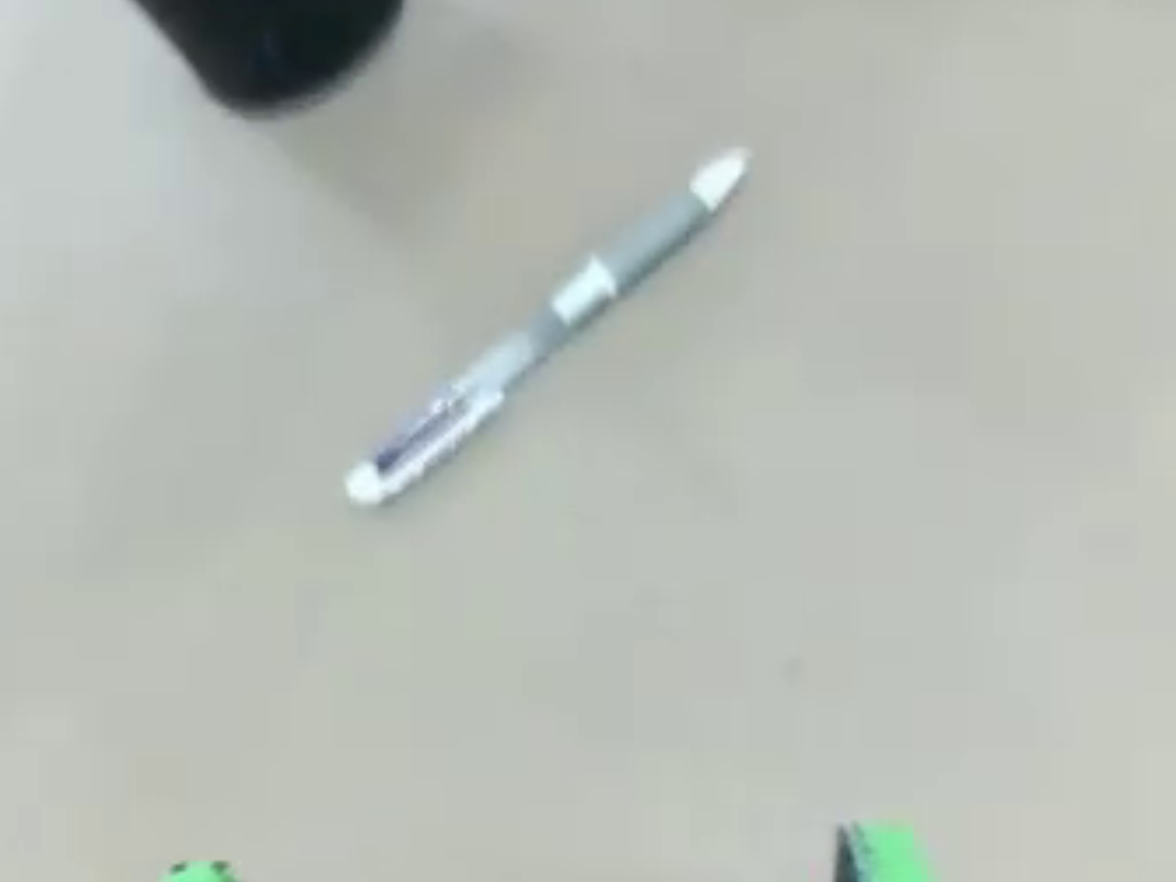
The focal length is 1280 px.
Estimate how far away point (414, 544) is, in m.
0.343
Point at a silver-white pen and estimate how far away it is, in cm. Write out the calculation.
Position in the image: (642, 250)
Opposite edges: (355, 503), (746, 157)
Apparent size = √((746 − 355)² + (503 − 157)²) = 522 px
Actual size ≈ 14.5 cm
Distance = focal length × actual size ÷ apparent size = 1280 × 14.5 ÷ 522 = 35.6 cm
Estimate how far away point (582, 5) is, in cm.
37.5
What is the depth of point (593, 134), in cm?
36.0
